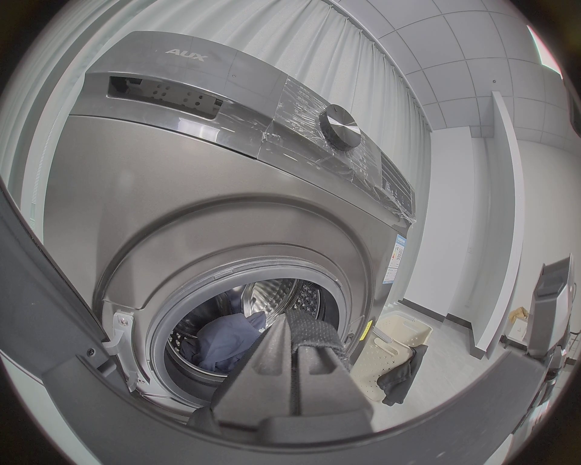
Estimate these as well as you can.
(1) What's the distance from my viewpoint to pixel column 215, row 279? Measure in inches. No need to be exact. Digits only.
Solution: 6
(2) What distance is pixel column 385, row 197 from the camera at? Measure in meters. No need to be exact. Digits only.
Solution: 0.23
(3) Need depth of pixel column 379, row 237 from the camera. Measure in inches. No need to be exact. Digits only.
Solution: 10
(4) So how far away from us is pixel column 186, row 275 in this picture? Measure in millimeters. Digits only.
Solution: 131
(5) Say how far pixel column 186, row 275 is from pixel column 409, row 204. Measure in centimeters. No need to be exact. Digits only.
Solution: 40
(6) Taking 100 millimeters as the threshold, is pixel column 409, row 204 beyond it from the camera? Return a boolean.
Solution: True
